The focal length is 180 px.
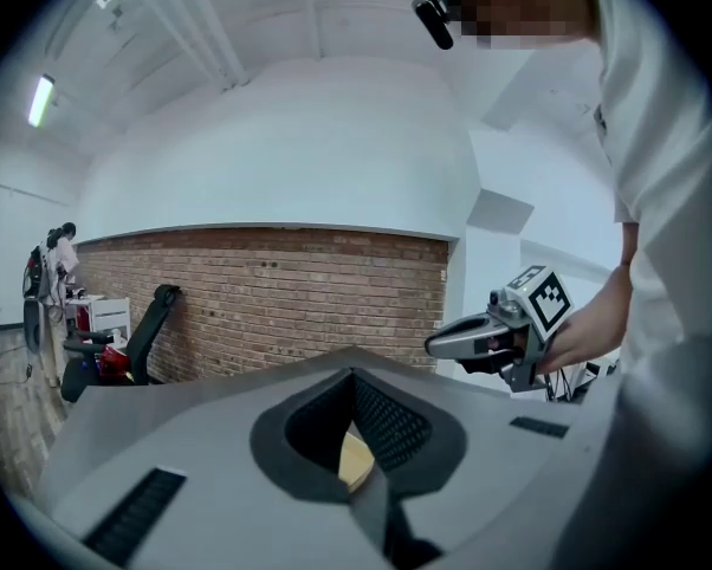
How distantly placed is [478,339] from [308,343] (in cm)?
99.6

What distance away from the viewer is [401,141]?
89.1 cm

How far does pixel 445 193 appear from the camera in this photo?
2.977ft

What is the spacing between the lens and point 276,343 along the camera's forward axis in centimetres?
103.0

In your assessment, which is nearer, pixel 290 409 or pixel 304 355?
pixel 290 409

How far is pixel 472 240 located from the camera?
85.1cm

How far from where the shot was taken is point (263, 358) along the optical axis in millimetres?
1030

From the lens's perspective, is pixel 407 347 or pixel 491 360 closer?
pixel 491 360

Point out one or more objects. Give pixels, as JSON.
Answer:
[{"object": "yellow container", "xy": [356, 459]}]

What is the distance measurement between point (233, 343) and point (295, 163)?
121.6cm

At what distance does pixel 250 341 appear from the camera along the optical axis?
1.025 m

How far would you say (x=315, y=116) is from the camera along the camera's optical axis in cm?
87.1

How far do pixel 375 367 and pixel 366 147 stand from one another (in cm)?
119.2

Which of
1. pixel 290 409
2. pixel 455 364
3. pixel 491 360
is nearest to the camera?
pixel 290 409

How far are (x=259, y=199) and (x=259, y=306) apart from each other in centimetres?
65.4

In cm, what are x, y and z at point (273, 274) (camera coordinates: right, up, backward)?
(-50.4, 6.0, -102.5)

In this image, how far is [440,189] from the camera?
90.6cm

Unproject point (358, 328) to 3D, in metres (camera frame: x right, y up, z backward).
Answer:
(0.018, -0.258, -1.043)
